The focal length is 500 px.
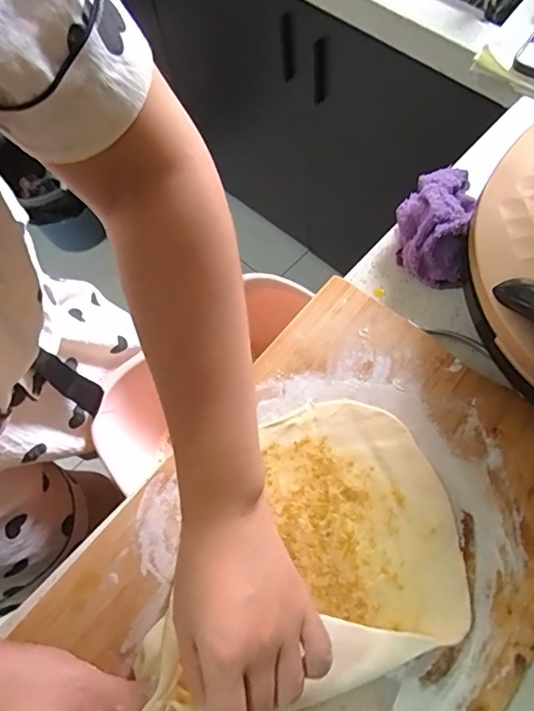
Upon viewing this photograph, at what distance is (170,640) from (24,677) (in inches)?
3.59

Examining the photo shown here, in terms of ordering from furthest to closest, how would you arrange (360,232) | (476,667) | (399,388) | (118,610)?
1. (360,232)
2. (399,388)
3. (118,610)
4. (476,667)

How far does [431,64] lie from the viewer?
690mm

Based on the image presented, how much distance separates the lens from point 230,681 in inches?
10.99

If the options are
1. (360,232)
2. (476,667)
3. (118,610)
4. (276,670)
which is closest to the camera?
(276,670)

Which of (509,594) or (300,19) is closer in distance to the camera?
(509,594)

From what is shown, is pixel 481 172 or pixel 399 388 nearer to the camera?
pixel 399 388

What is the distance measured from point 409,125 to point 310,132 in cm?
32.1

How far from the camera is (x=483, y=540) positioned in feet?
1.257

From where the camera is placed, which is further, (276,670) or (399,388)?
(399,388)

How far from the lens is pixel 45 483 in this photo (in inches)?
23.38

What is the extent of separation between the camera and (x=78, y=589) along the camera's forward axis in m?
0.398

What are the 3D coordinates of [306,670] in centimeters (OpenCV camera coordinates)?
(2.5, 19.0, 30.9)

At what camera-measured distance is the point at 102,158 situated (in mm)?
272

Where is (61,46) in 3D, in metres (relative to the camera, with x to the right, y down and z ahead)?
(-0.085, -0.130, 0.215)

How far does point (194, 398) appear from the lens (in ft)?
0.994

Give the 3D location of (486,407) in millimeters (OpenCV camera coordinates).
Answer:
(190, 45, 423)

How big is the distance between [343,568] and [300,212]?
123.4 centimetres

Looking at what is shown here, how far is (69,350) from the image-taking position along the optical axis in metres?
0.510

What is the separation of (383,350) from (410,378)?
0.036m

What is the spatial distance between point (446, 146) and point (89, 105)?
2.847ft

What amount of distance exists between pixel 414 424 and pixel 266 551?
0.581 feet

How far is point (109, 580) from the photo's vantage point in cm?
39.8
